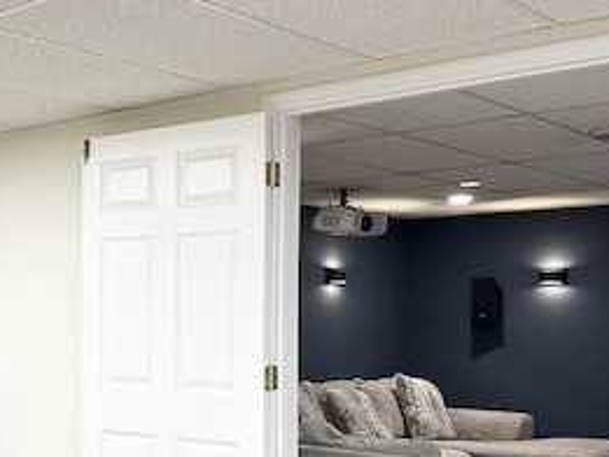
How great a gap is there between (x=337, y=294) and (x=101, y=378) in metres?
4.59

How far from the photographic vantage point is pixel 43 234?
4.67 meters

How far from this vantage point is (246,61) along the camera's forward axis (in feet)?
12.1

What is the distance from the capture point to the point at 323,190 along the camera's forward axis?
7.42 meters

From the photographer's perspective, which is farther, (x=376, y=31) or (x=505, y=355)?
(x=505, y=355)

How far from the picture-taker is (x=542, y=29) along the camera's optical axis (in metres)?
3.43

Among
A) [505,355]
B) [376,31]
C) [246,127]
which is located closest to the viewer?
[376,31]

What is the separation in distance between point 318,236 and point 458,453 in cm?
212

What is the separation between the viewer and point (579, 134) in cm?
538

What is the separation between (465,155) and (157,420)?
2578mm

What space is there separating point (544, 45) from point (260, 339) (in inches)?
53.9

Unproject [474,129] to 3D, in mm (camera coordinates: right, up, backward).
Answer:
(774, 452, -5174)

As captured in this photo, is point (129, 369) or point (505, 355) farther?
point (505, 355)

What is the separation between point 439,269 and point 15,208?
5326mm

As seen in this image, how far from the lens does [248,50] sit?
3.52 m

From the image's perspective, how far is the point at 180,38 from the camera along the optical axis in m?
3.34

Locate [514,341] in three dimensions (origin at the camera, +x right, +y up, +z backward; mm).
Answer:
(1707, -947, -9074)

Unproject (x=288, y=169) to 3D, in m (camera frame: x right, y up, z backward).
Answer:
(-0.07, 0.22, -4.03)

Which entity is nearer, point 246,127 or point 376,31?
point 376,31

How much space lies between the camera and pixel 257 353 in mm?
3882

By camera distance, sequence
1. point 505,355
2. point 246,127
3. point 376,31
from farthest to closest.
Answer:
1. point 505,355
2. point 246,127
3. point 376,31

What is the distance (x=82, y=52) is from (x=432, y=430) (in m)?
5.33

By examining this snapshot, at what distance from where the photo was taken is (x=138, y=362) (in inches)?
165
